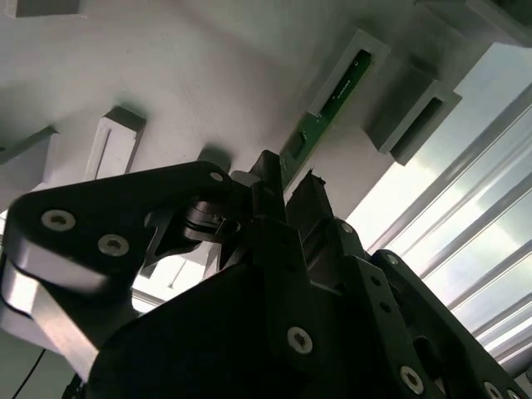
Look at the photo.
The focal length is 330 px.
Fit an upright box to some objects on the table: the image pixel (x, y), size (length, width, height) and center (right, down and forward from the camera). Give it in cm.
gray slotted block: [416, 106], [3.4, 1.7, 2.4], [6.2, -3.8, 14.5] cm

